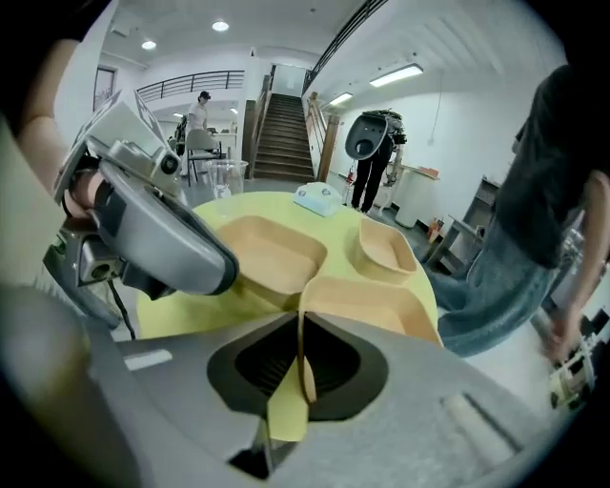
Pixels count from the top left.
distance from camera to the spot at x=394, y=214 ... 2.003 meters
camera proximity the container @ x=381, y=306 vs the spot at x=409, y=200 ... The container @ x=381, y=306
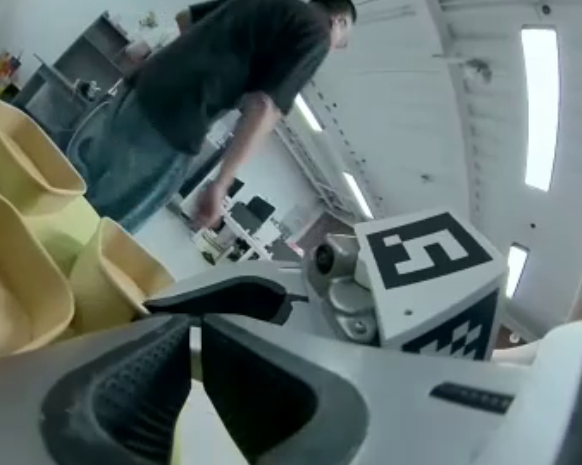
distance from camera to the spot at x=355, y=135 ... 3.831 meters
camera proximity the spot at x=55, y=30 vs the spot at x=326, y=128 ... The spot at x=55, y=30
